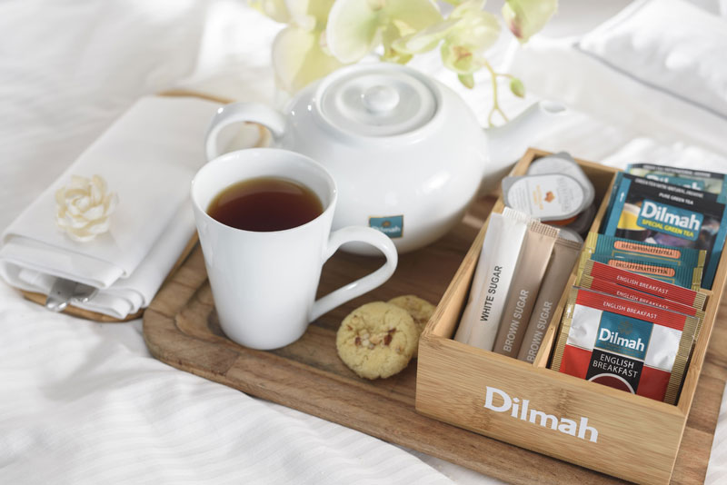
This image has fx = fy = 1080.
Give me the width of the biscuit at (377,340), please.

0.047 meters

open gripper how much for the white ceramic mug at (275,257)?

0.096 meters

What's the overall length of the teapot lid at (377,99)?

0.071 meters

